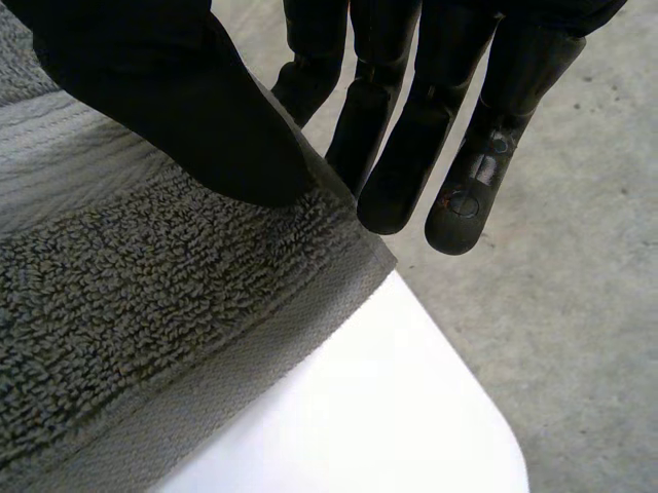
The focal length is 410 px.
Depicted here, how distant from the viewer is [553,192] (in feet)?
1.431

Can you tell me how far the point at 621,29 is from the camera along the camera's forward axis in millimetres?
390

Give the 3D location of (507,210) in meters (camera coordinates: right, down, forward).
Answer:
(0.206, -0.037, 0.456)

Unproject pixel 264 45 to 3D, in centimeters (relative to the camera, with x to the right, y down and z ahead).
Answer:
(-8.0, -26.1, 53.2)

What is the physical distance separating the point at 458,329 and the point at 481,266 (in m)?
0.085

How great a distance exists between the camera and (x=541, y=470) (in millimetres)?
491

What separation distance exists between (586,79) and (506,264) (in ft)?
0.681

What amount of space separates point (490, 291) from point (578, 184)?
0.149 metres

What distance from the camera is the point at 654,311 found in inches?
16.51

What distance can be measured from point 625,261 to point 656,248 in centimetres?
2.9

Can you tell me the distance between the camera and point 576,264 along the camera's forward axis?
43.9 centimetres

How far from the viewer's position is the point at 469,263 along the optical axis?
482 mm

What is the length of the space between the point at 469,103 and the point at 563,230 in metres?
0.174

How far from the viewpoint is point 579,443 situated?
0.469 meters

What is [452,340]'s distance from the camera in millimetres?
505

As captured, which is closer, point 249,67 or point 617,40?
point 617,40

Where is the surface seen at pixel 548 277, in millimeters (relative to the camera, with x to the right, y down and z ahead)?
(251, 39, 452)

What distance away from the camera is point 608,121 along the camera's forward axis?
406 millimetres

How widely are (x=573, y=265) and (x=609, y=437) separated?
20.3cm
